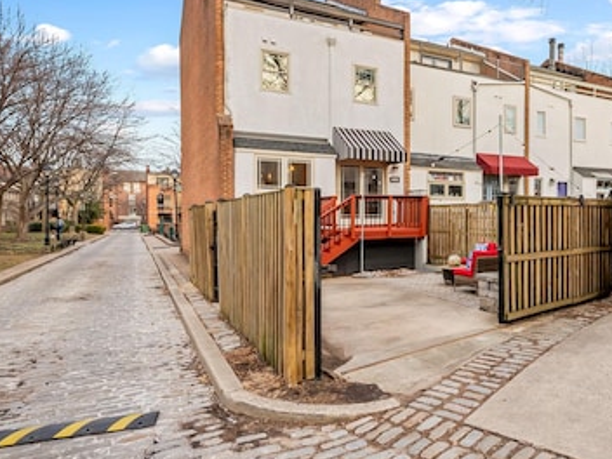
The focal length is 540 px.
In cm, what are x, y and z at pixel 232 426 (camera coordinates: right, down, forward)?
(-57, 160, 445)

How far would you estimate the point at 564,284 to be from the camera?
8.12 metres

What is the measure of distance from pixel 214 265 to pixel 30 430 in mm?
6275

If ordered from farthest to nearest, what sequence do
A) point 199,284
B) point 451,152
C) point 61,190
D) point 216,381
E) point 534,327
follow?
point 61,190 > point 451,152 > point 199,284 > point 534,327 > point 216,381

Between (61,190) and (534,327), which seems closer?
(534,327)

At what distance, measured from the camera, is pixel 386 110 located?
21.2 m

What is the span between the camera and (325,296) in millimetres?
11011

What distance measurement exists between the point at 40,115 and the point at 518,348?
85.9ft

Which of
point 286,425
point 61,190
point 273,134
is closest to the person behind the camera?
point 286,425

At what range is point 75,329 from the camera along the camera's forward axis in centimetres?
913

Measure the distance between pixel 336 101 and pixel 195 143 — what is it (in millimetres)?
7117

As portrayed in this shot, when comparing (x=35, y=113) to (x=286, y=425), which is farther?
(x=35, y=113)

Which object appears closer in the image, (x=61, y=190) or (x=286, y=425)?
(x=286, y=425)

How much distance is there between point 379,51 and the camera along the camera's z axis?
69.2 feet

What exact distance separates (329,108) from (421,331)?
1436cm

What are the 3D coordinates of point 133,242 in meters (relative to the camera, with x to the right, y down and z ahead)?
(-12.97, 1.11, 44.70)

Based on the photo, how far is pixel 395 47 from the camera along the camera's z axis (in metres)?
21.4

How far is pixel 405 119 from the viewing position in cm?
2158

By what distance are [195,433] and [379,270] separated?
1182 centimetres

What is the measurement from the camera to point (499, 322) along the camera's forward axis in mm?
7309

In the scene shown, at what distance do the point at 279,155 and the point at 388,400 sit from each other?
50.4ft

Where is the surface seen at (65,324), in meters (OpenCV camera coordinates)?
(-3.87, 1.59, 9.63)

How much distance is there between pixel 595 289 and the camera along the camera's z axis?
873 centimetres
